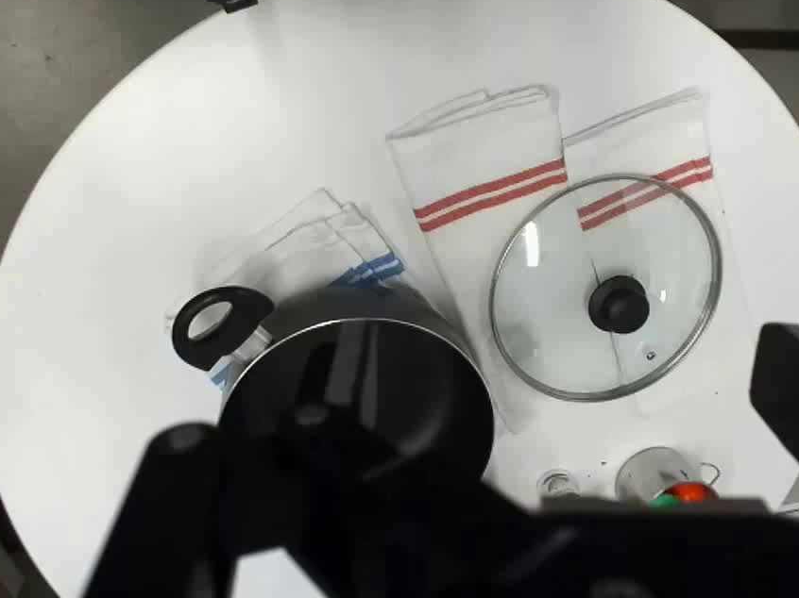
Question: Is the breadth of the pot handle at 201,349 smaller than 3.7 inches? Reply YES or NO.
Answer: YES

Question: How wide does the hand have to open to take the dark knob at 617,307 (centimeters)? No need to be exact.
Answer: That'd be about 6 centimeters.

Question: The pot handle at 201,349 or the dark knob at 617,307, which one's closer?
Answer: The pot handle is nearer.

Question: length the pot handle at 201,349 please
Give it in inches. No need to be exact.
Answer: Around 3 inches long.

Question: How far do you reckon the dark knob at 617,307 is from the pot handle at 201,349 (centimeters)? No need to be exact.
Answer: Estimated: 38 centimeters.

